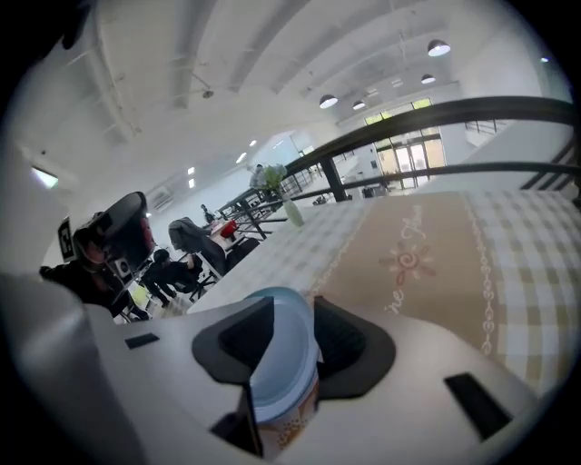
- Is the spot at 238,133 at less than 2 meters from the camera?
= No
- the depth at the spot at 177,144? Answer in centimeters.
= 217.0
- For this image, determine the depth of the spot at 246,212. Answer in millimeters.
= 1773
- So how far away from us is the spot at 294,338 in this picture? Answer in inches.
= 8.5
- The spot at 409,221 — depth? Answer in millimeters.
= 305
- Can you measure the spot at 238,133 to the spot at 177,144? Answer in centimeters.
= 155.9
